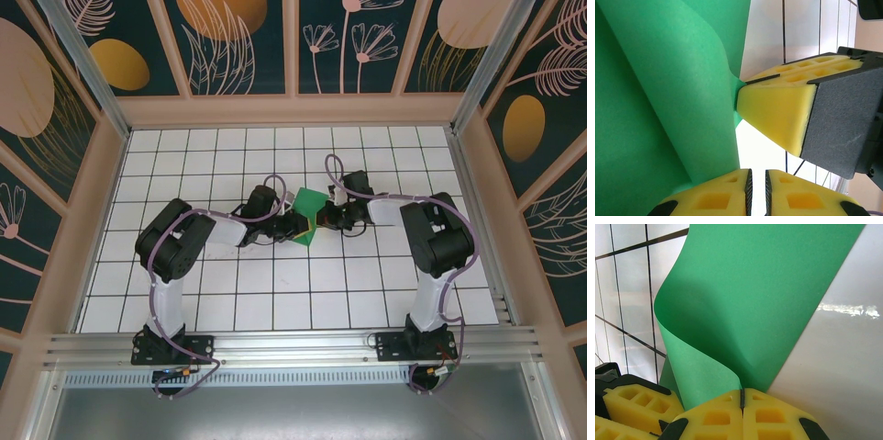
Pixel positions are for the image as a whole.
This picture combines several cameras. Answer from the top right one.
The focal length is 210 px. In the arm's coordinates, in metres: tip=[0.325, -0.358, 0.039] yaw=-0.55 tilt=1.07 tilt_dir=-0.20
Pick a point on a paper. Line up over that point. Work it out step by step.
Paper: pixel (668, 80)
Where the gripper would land: (711, 164)
Offset right in the image ~ -0.035 m
Offset up in the image ~ 0.045 m
Image right, in the arm's axes = (cos(yaw), sin(yaw)) = (cos(-0.55), sin(-0.55)) = (0.853, -0.523)
Image up, in the arm's axes = (-sin(yaw), cos(yaw)) = (0.523, 0.853)
Move = offset right * image right + offset up * image up = -0.035 * (0.853, -0.523) + 0.045 * (0.523, 0.853) = (-0.006, 0.057) m
Goal = tip + move = (0.325, -0.358) + (-0.006, 0.057) = (0.319, -0.301) m
Distance to move = sqrt((-0.006)**2 + 0.057**2) = 0.057 m
Lined up already (within 0.02 m)? 0.057 >= 0.02, so no
